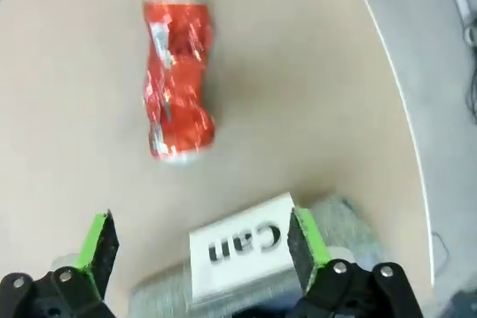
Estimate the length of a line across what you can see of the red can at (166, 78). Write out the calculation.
Actual size ≈ 4.6 cm
Edges: (146, 79), (204, 78)
Size in the image = √((204 - 146)² + (79 - 78)²) = 58 px
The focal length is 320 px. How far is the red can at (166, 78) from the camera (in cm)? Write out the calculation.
Distance from the camera = focal length × actual size / size in the image = 320 × 4.6 / 58 = 25.4 cm
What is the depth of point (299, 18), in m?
0.26
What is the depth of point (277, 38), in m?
0.26
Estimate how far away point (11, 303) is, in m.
0.07
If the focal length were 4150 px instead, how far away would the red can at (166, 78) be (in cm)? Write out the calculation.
Distance from the camera = focal length × actual size / size in the image = 4150 × 4.6 / 58 = 329.1 cm
